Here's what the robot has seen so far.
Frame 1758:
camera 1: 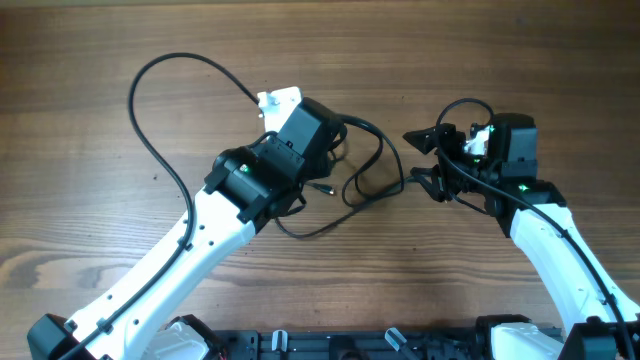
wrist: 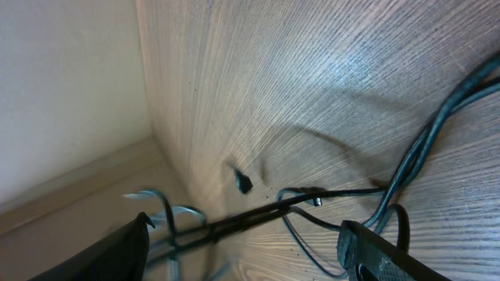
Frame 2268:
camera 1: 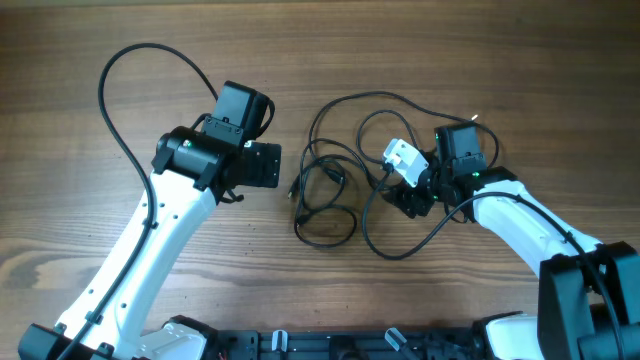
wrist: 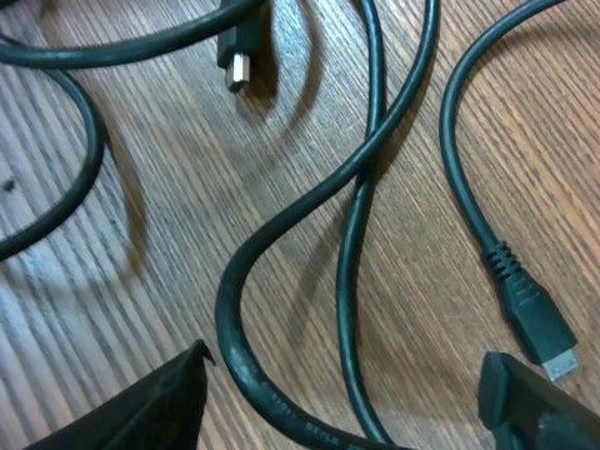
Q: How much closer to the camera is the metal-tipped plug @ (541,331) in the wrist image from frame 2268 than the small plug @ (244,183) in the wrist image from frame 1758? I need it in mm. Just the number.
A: 315
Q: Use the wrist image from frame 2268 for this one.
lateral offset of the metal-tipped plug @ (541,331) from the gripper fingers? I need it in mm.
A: right by 59
